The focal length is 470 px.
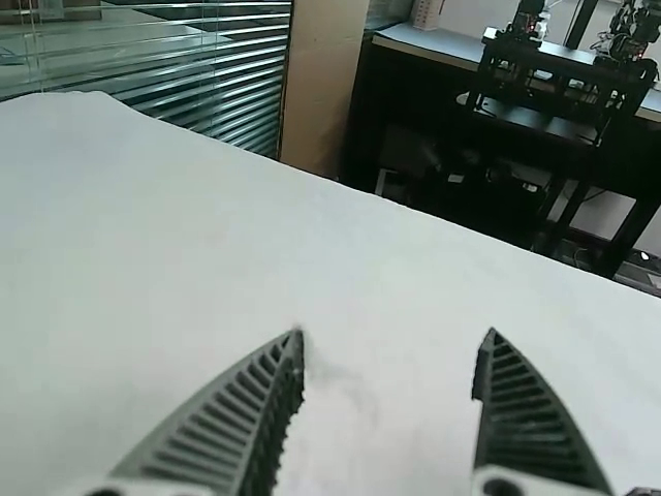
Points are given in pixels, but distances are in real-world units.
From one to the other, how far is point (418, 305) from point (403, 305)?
0.036 feet

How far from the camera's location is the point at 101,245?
0.31 m

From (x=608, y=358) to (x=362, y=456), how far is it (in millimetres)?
186

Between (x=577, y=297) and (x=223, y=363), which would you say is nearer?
(x=223, y=363)

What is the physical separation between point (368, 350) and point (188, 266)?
5.01 inches

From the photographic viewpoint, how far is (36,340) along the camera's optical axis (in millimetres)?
243

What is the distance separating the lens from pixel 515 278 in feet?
1.15

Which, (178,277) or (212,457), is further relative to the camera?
(178,277)

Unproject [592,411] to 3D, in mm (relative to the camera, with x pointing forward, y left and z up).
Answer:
(263, -153, -95)

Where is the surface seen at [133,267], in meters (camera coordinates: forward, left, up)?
(0.296, 0.117, -0.016)

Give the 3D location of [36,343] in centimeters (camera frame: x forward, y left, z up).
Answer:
(24.1, 14.5, -5.2)

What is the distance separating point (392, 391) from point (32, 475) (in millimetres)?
167

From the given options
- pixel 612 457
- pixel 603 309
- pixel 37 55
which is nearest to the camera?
pixel 612 457

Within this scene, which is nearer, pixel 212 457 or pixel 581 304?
pixel 212 457

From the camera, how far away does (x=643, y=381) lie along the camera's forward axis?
288 millimetres

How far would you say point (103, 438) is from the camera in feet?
0.68

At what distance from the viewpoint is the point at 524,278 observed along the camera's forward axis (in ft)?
1.16

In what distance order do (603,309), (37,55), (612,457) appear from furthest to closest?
(37,55) → (603,309) → (612,457)

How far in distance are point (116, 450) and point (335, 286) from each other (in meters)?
0.15

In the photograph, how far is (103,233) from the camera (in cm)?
31.9

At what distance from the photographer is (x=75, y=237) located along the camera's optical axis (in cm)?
31.2

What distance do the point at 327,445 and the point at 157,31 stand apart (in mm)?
602

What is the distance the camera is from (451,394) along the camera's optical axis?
0.834ft
